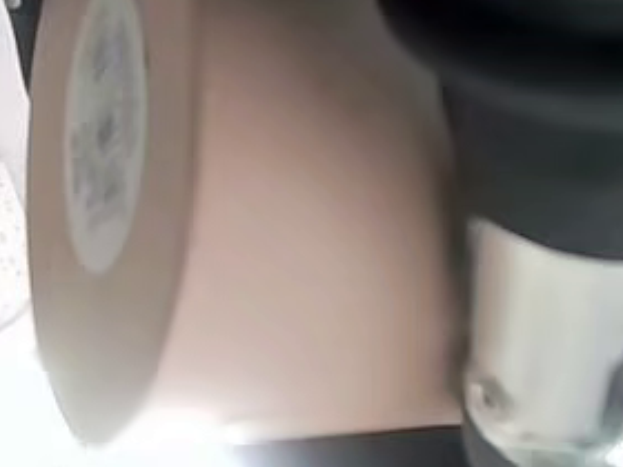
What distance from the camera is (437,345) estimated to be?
0.291 ft

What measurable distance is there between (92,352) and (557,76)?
0.065 metres

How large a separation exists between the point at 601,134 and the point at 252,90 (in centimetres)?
3.3

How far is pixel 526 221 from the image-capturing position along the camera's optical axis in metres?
0.075

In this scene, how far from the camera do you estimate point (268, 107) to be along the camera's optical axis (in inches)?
2.84

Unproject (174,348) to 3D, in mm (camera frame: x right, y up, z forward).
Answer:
(-15, -12, 75)

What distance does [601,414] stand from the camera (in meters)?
0.090

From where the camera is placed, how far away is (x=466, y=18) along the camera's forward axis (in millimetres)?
63

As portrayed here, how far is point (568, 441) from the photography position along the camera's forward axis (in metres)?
0.092

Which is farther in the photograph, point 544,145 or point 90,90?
point 90,90

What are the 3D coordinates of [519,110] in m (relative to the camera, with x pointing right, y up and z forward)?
(0.019, 0.012, 0.065)

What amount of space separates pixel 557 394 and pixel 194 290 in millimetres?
46

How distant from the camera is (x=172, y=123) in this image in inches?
2.85

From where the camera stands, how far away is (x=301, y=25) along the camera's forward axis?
0.074 metres

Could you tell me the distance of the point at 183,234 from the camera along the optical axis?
0.071 meters

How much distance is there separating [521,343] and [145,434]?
4.5cm

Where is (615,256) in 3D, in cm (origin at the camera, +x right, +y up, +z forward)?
(3.1, -0.2, 7.6)

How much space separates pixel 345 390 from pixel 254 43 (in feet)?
0.138

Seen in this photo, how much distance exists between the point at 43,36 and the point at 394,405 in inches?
3.09
